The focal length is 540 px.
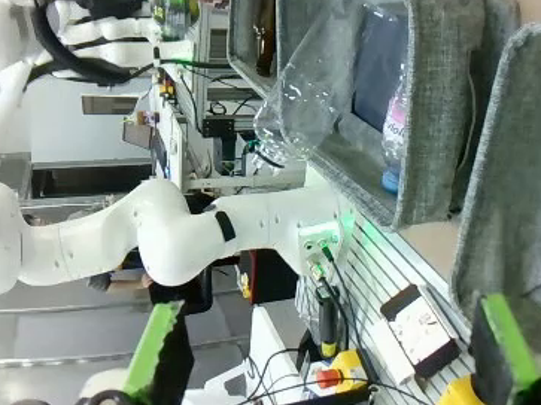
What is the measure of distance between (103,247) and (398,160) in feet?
1.96

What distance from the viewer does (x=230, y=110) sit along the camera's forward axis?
249.6 centimetres

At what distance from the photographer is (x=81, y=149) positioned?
5.25 meters

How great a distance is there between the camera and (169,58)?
2171mm

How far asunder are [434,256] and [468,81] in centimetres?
21.7

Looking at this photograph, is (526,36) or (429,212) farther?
(429,212)

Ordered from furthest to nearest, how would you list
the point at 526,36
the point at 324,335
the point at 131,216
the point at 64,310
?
the point at 64,310, the point at 324,335, the point at 131,216, the point at 526,36

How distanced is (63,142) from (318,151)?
501.6cm

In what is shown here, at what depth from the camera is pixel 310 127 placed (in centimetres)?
67.9

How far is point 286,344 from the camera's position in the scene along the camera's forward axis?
1.28m

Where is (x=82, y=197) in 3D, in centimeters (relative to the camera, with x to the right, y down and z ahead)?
(-186.5, -2.9, 514.7)

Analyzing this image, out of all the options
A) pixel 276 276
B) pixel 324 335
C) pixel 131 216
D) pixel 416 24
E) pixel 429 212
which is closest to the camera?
pixel 416 24

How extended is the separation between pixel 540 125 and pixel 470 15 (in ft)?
0.38

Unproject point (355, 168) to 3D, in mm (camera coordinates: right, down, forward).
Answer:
(94, -37, 590)

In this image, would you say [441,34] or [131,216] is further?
[131,216]

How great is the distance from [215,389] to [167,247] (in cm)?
47.6

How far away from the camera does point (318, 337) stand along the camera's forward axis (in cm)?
118.0

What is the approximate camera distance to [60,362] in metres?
3.44

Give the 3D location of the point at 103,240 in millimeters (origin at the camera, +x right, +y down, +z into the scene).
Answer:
(-295, 70, 923)

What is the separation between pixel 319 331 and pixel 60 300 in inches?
133.90

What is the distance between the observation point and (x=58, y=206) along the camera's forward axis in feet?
15.82

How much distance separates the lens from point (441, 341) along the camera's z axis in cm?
73.3

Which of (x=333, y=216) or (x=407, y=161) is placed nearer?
(x=407, y=161)
